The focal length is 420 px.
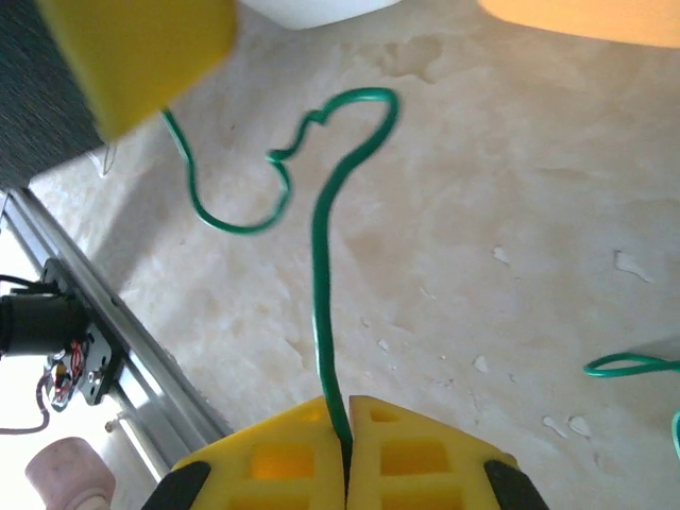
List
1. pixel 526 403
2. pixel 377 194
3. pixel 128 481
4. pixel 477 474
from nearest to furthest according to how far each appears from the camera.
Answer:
pixel 477 474 < pixel 526 403 < pixel 377 194 < pixel 128 481

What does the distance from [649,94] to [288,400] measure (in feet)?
0.822

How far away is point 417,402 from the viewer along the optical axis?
22.2 centimetres

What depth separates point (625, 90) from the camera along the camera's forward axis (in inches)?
7.11

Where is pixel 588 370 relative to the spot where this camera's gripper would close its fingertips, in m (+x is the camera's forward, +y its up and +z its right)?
(0.085, -0.012, 0.106)

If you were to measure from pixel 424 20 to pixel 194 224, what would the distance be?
229 millimetres

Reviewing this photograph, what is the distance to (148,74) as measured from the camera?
0.282 feet

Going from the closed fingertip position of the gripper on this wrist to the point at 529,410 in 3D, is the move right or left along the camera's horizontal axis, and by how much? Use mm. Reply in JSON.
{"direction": "right", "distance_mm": 86}

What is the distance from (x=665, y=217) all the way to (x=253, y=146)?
25.6 cm

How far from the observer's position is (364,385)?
9.47 inches

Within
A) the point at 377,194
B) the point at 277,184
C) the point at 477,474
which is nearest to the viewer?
the point at 477,474

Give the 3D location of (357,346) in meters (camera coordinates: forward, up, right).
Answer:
(0.246, -0.051, 0.010)

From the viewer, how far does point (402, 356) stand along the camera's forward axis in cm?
22.9

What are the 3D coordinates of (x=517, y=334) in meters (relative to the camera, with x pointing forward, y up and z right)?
(0.196, -0.035, 0.084)

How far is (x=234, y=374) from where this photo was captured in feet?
0.994

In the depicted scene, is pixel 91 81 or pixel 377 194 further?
pixel 377 194

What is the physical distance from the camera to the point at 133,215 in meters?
0.406

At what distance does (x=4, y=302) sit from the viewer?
379 millimetres

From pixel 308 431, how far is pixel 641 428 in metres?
0.161

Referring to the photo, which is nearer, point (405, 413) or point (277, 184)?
point (405, 413)

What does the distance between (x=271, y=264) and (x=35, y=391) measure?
414 millimetres

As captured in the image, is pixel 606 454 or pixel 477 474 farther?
pixel 606 454

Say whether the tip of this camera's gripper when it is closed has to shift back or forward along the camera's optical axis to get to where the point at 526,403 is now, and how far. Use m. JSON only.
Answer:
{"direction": "forward", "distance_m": 0.098}

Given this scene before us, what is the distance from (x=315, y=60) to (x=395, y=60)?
66 millimetres

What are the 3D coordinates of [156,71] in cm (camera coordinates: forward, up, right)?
(8.7, 3.9, -3.8)

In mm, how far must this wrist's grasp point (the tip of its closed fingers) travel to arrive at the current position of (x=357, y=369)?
154

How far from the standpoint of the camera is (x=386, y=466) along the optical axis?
70mm
